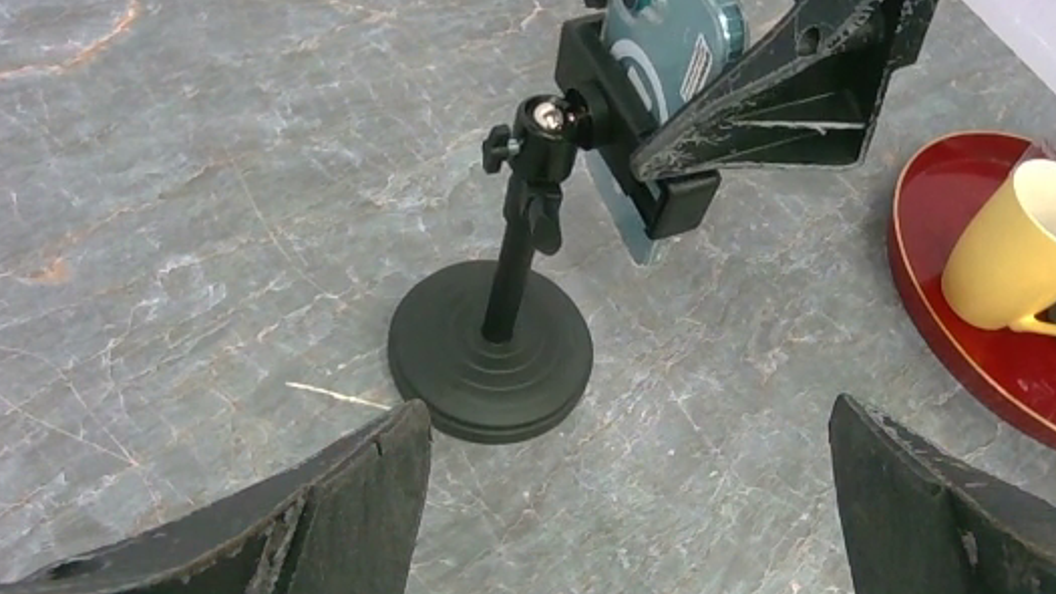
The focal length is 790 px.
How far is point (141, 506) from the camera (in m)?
0.35
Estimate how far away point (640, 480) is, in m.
0.43
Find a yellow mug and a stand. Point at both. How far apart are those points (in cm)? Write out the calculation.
Yellow mug: pixel (1040, 242), depth ≈ 47.8 cm
Stand: pixel (491, 343), depth ≈ 42.7 cm
Offset across the image ≈ 33.1 cm
Depth offset = 47.8 − 42.7 = 5.1 cm
Straight-line distance = √(offset across the image² + depth offset²) = √(33.1² + 5.1²) = 33.5 cm
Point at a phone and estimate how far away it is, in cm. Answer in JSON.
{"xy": [674, 27], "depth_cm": 26.5}
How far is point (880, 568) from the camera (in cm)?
11.8
